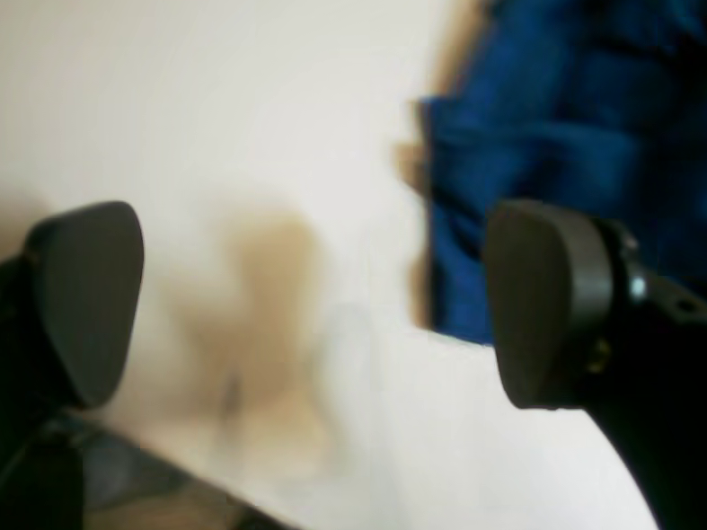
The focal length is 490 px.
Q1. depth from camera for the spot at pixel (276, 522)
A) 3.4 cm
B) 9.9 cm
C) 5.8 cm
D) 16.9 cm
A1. D

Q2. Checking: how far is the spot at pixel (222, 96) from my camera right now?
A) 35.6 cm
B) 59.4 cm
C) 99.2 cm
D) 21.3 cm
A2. D

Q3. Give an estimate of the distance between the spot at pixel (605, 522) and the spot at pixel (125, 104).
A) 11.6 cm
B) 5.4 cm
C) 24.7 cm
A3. C

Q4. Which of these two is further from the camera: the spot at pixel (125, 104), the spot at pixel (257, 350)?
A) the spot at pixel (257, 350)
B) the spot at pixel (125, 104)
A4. B

